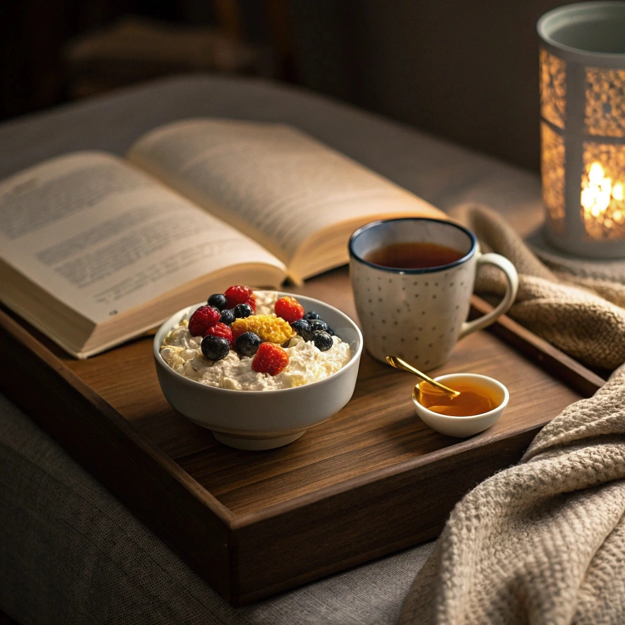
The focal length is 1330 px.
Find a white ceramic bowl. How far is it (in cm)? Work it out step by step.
Pixel: (263, 406)
Edges: (174, 406), (356, 378)
Size in the image = sqrt((356 - 174)^2 + (406 - 378)^2) = 184 px
Physical size ≈ 11.1 cm
Distance = focal length * physical size / size in the image = 1330 * 11.1 / 184 = 80.2 cm
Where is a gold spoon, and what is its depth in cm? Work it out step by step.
Pixel: (422, 375)
Edges: (386, 356), (458, 395)
Size in the image = sqrt((458 - 386)^2 + (395 - 356)^2) = 82 px
Physical size ≈ 5.4 cm
Distance = focal length * physical size / size in the image = 1330 * 5.4 / 82 = 87.6 cm
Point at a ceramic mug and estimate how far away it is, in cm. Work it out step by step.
Pixel: (419, 292)
Edges: (354, 296), (518, 282)
Size in the image = sqrt((518 - 354)^2 + (296 - 282)^2) = 165 px
Physical size ≈ 11.4 cm
Distance = focal length * physical size / size in the image = 1330 * 11.4 / 165 = 91.9 cm
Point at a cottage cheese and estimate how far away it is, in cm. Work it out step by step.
Pixel: (241, 367)
Edges: (160, 354), (348, 360)
Size in the image = sqrt((348 - 160)^2 + (360 - 354)^2) = 188 px
Physical size ≈ 11.5 cm
Distance = focal length * physical size / size in the image = 1330 * 11.5 / 188 = 81.4 cm
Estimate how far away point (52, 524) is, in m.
0.878
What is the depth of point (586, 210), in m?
1.076
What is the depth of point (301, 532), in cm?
77.0
